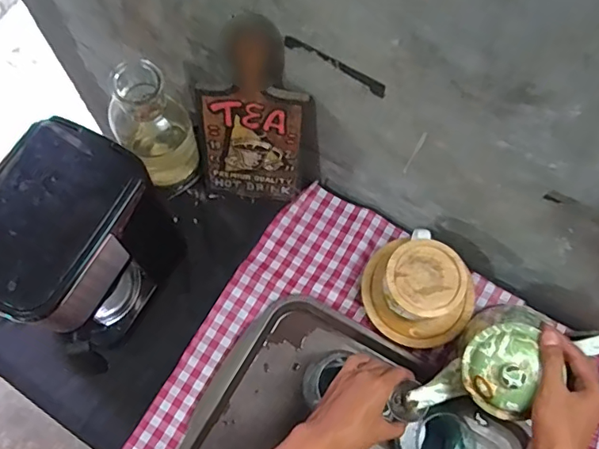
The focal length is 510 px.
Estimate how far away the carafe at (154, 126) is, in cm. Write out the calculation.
Edge pixels: (114, 68), (191, 186)
Actual span ≈ 19.5 cm
Span in the image = √((191 - 114)² + (186 - 68)²) = 141 px
Distance = focal length · actual span / span in the image = 510 · 19.5 / 141 = 70.5 cm
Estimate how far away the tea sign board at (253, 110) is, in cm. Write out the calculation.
Edge pixels: (243, 13), (268, 199)
Actual span ≈ 24.8 cm
Span in the image = √((268 - 243)² + (199 - 13)²) = 188 px
Distance = focal length · actual span / span in the image = 510 · 24.8 / 188 = 67.3 cm
